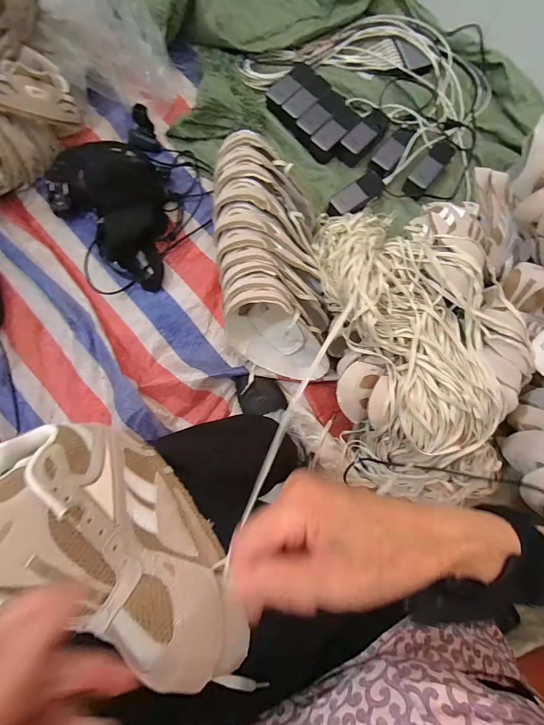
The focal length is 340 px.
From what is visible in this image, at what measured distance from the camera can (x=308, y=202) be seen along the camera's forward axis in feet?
2.371

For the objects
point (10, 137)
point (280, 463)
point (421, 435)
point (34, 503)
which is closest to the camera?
point (34, 503)

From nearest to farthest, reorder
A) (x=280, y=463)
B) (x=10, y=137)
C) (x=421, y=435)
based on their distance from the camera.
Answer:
(x=421, y=435) → (x=280, y=463) → (x=10, y=137)

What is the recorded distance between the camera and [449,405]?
532 mm

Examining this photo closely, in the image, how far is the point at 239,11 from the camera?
0.857m

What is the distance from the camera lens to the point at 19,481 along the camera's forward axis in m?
0.252

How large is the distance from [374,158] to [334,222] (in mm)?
181

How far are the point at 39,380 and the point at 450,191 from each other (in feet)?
3.437

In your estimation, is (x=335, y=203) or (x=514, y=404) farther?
(x=335, y=203)

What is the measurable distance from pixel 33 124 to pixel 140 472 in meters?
0.850

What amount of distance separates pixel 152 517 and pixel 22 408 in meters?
0.596

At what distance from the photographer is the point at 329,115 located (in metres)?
0.787

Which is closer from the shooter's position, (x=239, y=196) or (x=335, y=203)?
(x=239, y=196)

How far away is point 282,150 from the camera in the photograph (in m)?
0.797

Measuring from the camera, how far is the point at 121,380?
0.689 metres

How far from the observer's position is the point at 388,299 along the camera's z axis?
0.589m

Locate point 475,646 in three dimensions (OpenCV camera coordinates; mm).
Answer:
(170, 238, 281)

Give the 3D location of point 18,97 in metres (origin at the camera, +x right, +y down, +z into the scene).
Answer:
(-0.523, -0.547, 0.692)

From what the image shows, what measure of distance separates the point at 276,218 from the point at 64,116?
1.811 ft

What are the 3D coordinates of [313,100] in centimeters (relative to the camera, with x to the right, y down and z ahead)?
(9.7, -61.1, 78.5)

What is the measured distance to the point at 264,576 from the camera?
0.187 metres

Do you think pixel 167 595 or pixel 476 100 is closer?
pixel 167 595

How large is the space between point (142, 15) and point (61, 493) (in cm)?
93.5
